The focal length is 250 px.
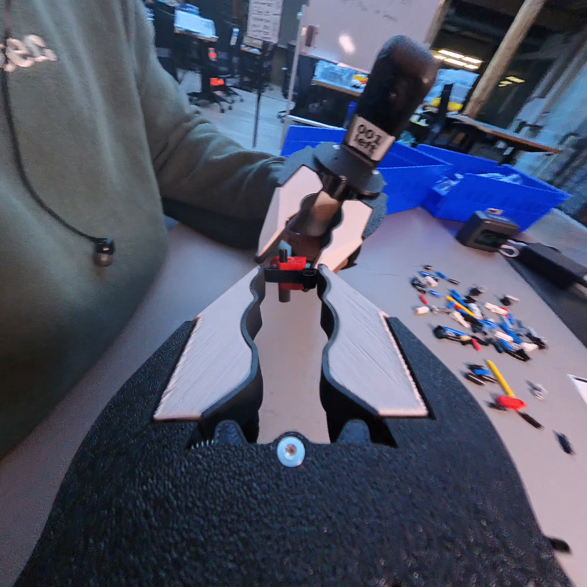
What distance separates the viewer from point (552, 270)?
45.5 cm

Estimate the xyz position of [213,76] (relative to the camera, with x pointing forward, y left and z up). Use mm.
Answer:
(3771, 1229, 3321)

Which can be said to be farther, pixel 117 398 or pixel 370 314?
pixel 370 314

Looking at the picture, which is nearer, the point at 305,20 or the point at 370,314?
the point at 370,314

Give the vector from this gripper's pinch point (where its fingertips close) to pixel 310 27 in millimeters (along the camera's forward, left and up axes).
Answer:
(1644, -122, 1923)

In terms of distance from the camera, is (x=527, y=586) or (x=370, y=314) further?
(x=370, y=314)

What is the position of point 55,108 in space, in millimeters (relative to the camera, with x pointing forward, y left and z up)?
(160, 155, 120)

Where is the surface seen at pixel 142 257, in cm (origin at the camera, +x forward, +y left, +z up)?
(24.2, 14.9, 3.5)

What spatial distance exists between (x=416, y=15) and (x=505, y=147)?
113.67 inches

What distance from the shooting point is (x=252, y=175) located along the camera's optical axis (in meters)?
0.317

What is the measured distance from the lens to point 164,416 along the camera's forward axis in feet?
0.204

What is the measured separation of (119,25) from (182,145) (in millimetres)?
119

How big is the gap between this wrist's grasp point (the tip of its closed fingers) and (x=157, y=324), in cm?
14.9

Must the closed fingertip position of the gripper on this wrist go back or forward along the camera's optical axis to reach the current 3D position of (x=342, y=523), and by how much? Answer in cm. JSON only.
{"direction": "back", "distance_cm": 11.0}

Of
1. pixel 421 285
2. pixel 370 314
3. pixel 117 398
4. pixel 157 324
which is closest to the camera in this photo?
pixel 117 398

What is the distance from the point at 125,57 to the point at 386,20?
2.445 metres

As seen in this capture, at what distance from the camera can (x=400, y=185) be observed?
455mm

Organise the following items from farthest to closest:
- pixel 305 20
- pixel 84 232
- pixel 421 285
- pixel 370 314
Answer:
pixel 305 20 → pixel 421 285 → pixel 84 232 → pixel 370 314

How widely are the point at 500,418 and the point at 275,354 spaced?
216mm

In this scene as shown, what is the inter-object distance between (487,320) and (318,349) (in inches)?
9.61

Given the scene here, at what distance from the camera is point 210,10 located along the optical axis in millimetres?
3667

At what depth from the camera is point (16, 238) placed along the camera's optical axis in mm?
133

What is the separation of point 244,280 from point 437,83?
6092 mm

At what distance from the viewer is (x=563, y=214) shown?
3.852m

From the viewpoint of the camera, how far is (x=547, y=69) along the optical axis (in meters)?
4.523

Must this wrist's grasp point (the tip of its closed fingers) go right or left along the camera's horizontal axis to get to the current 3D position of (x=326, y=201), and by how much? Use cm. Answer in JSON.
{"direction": "right", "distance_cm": 3.0}

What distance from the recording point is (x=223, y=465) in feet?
0.162
